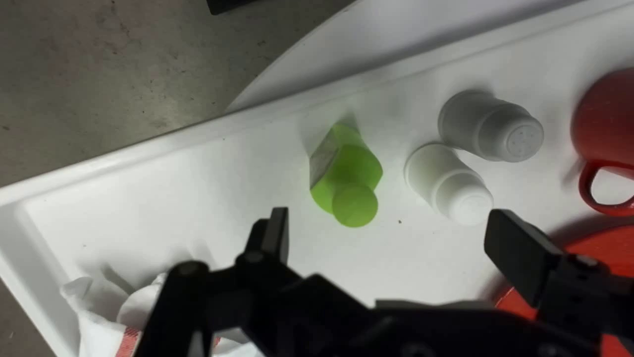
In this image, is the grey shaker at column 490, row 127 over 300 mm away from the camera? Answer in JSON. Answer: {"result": false}
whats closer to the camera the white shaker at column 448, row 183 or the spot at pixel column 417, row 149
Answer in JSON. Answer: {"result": "white shaker at column 448, row 183"}
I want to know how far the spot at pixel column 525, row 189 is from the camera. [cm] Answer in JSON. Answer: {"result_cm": 29.2}
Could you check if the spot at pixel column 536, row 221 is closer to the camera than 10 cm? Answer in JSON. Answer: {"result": false}
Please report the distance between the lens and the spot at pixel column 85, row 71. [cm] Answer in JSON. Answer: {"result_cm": 98.0}
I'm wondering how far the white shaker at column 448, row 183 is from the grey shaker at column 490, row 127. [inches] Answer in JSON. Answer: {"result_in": 1.6}
